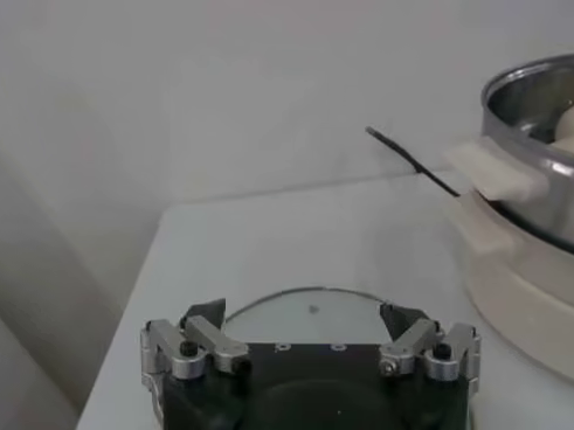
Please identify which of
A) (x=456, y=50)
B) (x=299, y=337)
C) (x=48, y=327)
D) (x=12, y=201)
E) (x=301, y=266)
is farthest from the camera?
(x=48, y=327)

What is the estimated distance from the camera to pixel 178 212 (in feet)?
2.200

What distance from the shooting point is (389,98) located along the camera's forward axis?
1.980ft

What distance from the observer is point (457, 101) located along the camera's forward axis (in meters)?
0.611

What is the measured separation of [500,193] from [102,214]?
634mm

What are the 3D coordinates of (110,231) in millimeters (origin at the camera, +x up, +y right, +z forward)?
(-31, -327, 707)

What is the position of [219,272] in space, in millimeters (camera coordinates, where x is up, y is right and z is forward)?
(-80, -94, 531)

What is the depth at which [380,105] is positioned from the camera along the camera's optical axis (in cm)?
60.8

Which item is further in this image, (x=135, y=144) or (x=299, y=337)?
(x=135, y=144)

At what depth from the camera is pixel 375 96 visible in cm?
60.0

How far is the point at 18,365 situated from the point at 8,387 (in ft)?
0.125

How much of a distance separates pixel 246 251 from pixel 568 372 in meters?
0.391

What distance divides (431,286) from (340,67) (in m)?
0.340

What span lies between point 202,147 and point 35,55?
26.6 cm

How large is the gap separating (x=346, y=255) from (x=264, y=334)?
0.540ft

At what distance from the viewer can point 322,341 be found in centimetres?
41.6

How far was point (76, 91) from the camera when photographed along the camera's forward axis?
0.572 meters

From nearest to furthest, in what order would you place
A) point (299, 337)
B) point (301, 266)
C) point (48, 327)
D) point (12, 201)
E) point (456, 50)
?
point (299, 337) → point (301, 266) → point (456, 50) → point (12, 201) → point (48, 327)

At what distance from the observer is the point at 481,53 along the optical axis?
1.909 feet

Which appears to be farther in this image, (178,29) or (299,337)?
(178,29)

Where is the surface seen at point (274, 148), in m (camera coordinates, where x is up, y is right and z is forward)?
(0.109, -0.022, 0.639)

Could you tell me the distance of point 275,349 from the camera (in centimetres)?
16.5

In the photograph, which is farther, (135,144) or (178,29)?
(135,144)
